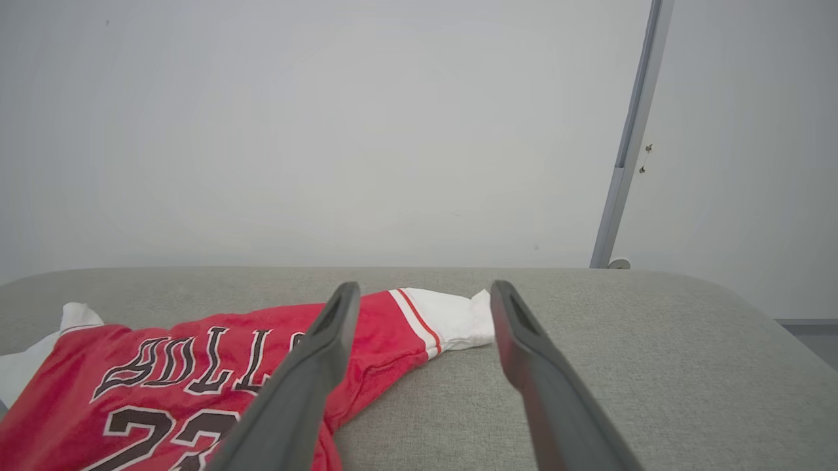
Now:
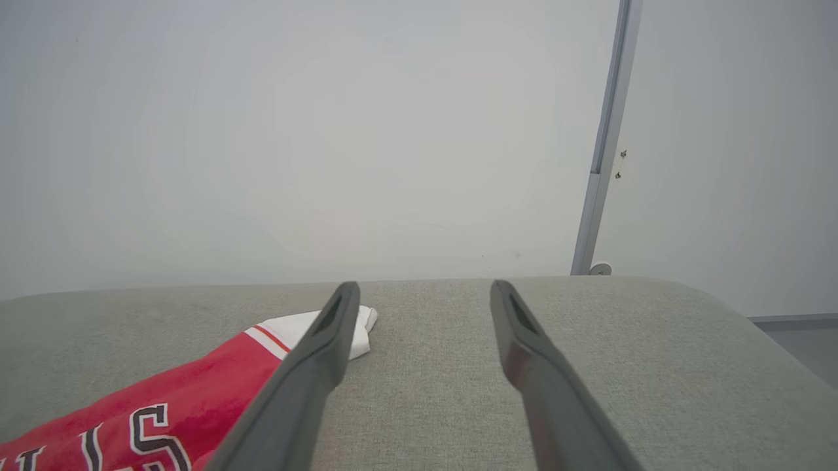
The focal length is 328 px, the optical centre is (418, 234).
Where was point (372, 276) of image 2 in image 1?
[391, 261]
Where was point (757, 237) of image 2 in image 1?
[780, 237]
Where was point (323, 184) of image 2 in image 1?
[345, 169]
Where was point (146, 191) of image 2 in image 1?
[172, 173]
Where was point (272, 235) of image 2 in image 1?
[294, 219]
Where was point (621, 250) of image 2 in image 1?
[641, 245]
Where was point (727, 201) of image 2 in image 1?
[752, 199]
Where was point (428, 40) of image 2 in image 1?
[456, 26]
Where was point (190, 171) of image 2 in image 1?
[216, 154]
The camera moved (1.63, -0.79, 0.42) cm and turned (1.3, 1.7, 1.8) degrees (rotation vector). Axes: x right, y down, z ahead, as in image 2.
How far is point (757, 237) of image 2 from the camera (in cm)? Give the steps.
Same point in image 1: (780, 237)
Lens distortion: too large to triangulate
Depth by eye ~ 66.1 cm
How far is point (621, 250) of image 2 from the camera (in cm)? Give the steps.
Same point in image 1: (641, 245)
Lens distortion: small
Corrected for the turn = (641, 245) rotated by (-1.3, -1.7, -1.8) degrees = (628, 245)
Parallax in x = 628 - 621 = 7 px, too small to triangulate
Depth by eye ~ 67.2 cm
